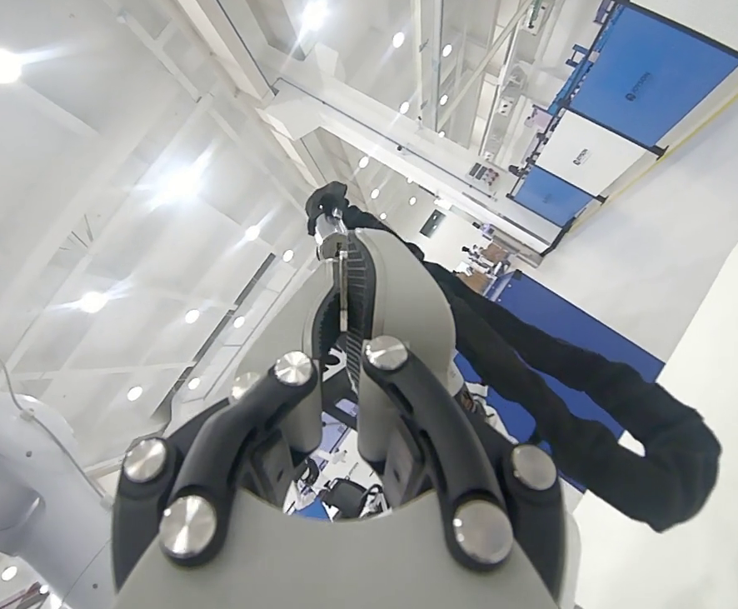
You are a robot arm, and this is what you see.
Prompt: From the camera's viewpoint, is pixel 53,472 closer in than pixel 467,117?
Response: yes

Prompt: is pixel 671,2 further away than 1.4m from cam
Response: yes

Prompt: At what distance from the camera does pixel 579,140 appear in metres?
Response: 4.31

